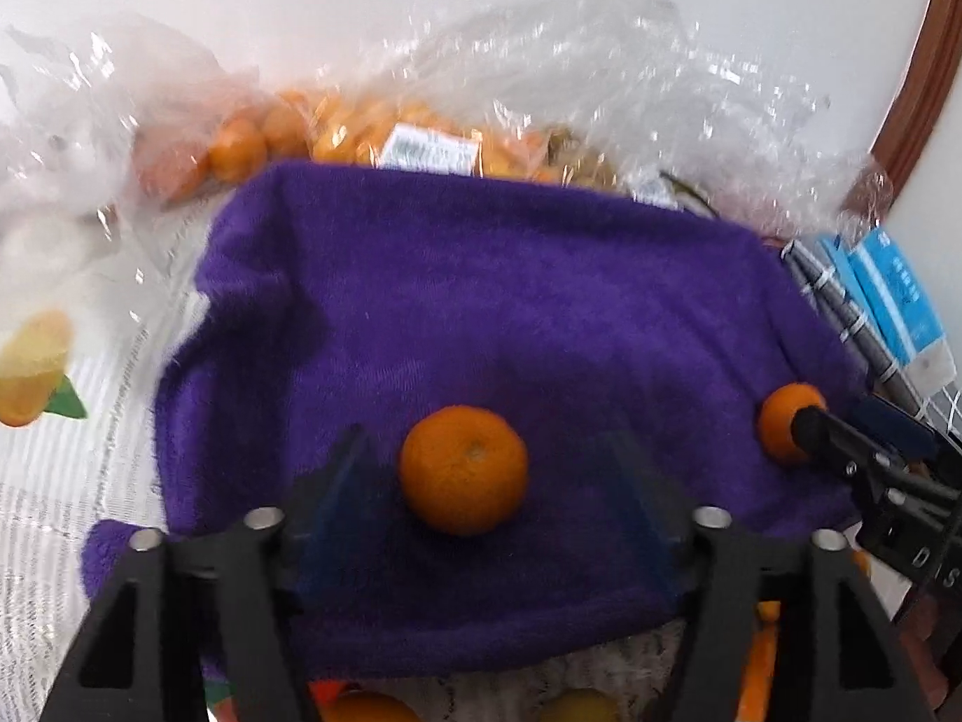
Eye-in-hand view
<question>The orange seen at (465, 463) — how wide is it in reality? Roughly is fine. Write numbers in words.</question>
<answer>Four centimetres.</answer>
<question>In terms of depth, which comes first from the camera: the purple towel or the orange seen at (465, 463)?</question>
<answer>The orange.</answer>
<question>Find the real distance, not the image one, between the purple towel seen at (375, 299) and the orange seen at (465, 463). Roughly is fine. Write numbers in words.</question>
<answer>Ten centimetres.</answer>
